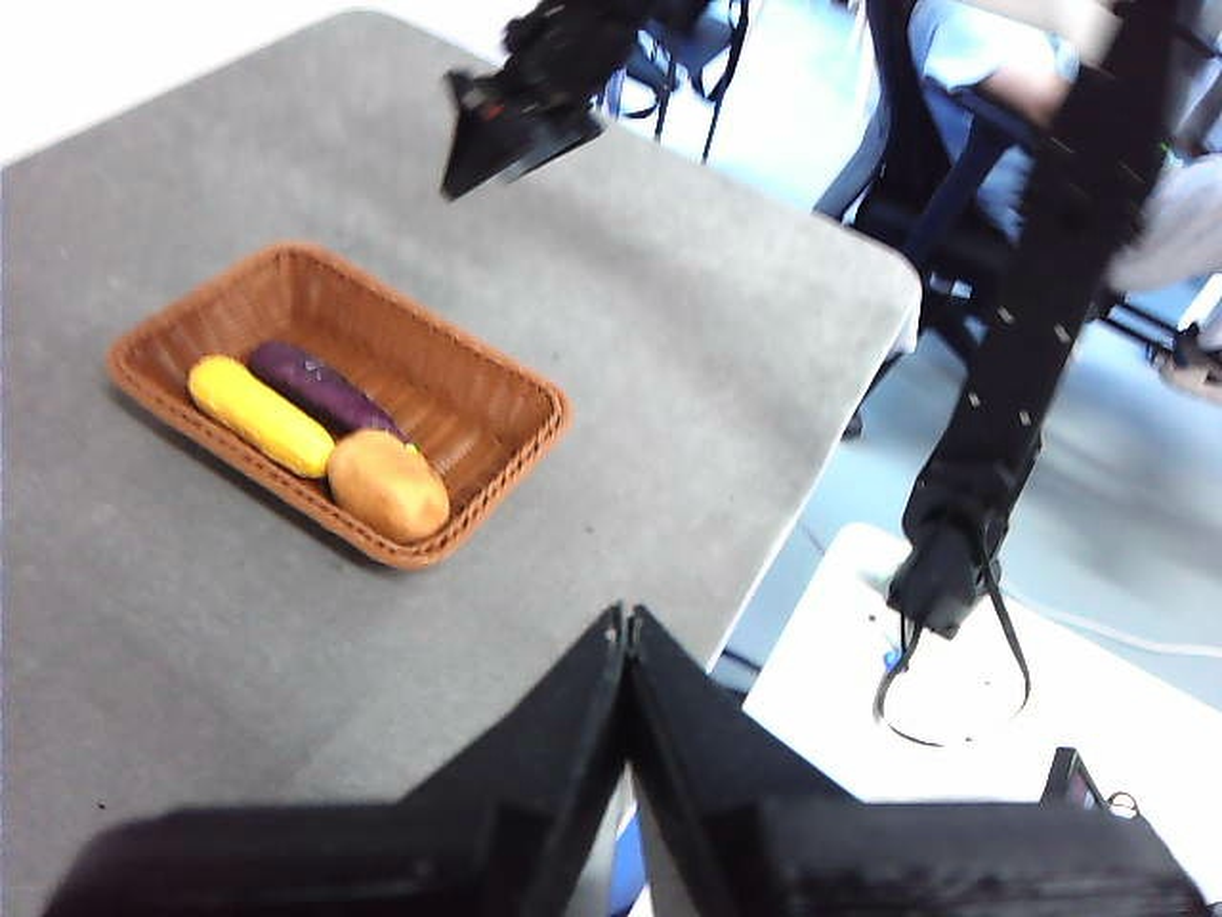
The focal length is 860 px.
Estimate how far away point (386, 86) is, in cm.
99.1
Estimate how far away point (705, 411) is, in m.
0.766
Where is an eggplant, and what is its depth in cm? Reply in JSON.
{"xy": [316, 386], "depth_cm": 61.4}
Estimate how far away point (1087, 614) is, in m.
1.638
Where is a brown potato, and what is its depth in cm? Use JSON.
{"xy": [384, 482], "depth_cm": 57.7}
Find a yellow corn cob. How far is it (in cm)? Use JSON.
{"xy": [222, 386], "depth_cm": 58.6}
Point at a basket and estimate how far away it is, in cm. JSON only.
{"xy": [478, 411], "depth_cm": 68.5}
